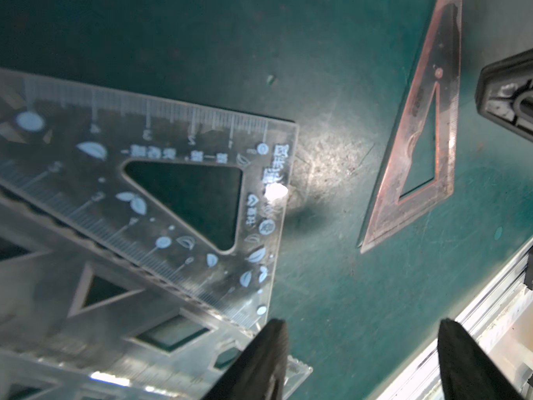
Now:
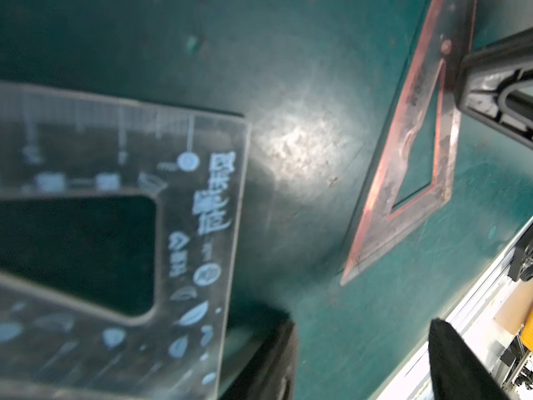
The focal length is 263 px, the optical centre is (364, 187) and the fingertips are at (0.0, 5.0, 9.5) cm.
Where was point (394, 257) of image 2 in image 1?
[402, 241]
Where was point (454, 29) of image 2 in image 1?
[444, 60]
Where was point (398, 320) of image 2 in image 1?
[409, 303]
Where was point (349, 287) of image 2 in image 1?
[364, 260]
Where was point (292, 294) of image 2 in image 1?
[320, 257]
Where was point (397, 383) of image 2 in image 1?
[411, 372]
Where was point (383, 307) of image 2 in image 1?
[394, 286]
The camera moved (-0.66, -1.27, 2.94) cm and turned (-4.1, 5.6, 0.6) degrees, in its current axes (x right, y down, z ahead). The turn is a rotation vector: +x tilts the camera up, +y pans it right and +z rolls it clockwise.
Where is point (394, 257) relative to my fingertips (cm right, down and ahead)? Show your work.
Match in image 1: (402, 241)
Lens distortion: small
Without the rotation = (402, 241) rotated by (4.1, -5.6, -0.6) degrees = (376, 221)
Parallax in y = 221 - 257 = -36 px
Pixels from centre = 221 - 187 = 34 px
Depth = (focal length * move down - pixels from centre * move ahead) / parallax = (263 * (-1.27) - 34 * 2.94) / (-36) = (-334.01 - 99.96) / (-36) = -433.97 / (-36) = 12.1 cm
Right of the camera ~ 1.4 cm
Down from the camera ~ 3.0 cm
From the fingertips = (right, down, depth) - fingertips = (1.4, 3.0, 12.1) - (0.0, 5.0, 9.5) = (1.4, -2.0, 2.6) cm
Would closing now pinch that exact spot? no
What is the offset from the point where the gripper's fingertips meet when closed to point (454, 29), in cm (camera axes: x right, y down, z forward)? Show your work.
Match in image 1: (444, 60)
Lens distortion: small
Without the rotation = (444, 60) rotated by (4.1, -5.6, -0.6) degrees = (418, 39)
Parallax in x = 418 - 454 = -36 px
Pixels from centre = 418 - 364 = 54 px
Depth = (focal length * move right - pixels from centre * move ahead) / parallax = (263 * (-0.66) - 54 * 2.94) / (-36) = (-173.58 - 158.76) / (-36) = -332.34 / (-36) = 9.2 cm
Right of the camera ~ 3.2 cm
Down from the camera ~ -5.2 cm
From the fingertips = (right, down, depth) - fingertips = (3.2, -5.2, 9.2) - (0.0, 5.0, 9.5) = (3.2, -10.2, -0.3) cm
Would closing now pinch that exact spot? no
